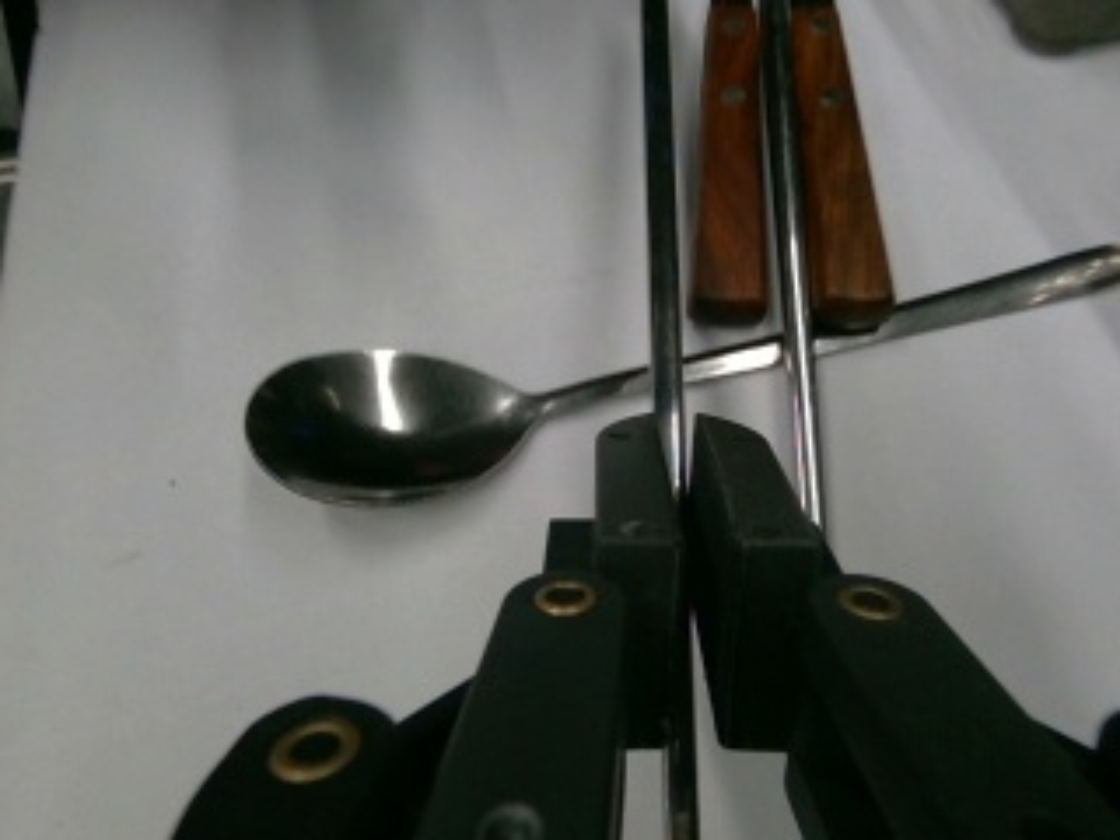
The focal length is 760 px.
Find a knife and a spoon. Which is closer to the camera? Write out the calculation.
Knife: at (841, 222), depth ≈ 16.2 cm
Spoon: at (379, 425), depth ≈ 14.1 cm
Depths: 14.1 < 16.2
Answer: spoon
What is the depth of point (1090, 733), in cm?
12.4
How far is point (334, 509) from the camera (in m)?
0.146
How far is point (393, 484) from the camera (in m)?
0.137
